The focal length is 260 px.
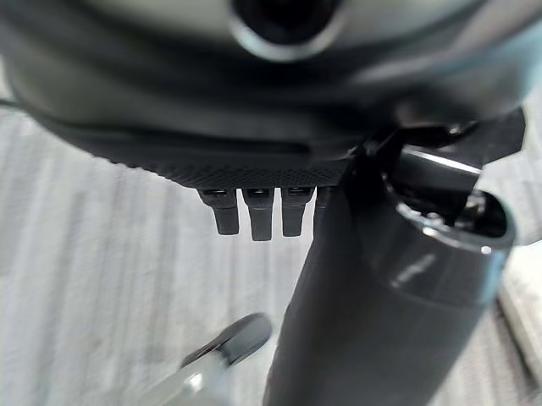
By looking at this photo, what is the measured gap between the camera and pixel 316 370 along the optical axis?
0.257 feet

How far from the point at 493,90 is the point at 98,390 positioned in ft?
2.298

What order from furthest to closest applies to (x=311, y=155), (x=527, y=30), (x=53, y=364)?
(x=53, y=364) → (x=311, y=155) → (x=527, y=30)

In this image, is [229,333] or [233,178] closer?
[233,178]

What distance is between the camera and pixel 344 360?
0.071 metres

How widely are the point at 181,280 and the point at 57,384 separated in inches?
11.28

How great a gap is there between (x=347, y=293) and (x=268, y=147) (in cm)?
4.2

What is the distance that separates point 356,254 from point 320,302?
20mm

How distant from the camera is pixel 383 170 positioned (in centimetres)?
6.2

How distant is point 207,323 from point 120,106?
580 millimetres

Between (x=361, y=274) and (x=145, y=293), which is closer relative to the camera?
(x=361, y=274)

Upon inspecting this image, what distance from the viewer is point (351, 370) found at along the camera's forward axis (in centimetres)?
7.0

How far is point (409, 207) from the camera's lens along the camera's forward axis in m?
0.063

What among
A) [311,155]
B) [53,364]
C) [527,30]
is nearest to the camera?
[527,30]

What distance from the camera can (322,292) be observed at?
73 mm

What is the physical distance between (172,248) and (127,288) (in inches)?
4.64

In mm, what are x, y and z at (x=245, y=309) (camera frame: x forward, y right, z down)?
(574, -85, 217)

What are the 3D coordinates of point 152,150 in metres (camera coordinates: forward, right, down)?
(0.063, -0.032, -0.015)

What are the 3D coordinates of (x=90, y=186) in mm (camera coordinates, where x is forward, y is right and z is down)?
(583, -438, -60)

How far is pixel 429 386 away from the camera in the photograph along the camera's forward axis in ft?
0.219

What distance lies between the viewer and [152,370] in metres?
0.516

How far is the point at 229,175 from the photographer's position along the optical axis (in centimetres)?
8.3

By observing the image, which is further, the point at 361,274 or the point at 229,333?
the point at 229,333
